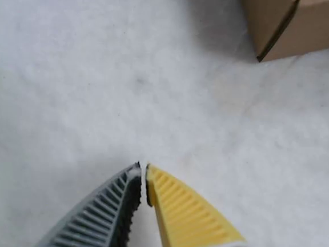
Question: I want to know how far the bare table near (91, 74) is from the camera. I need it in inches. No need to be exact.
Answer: 7 in.

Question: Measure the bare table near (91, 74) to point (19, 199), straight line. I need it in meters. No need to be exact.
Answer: 0.09 m.

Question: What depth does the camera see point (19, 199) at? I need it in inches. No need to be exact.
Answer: 7 in.

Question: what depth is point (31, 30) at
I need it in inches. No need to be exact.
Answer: 7 in.

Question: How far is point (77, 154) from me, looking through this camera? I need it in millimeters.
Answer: 168 mm.

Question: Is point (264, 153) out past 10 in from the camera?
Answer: No.

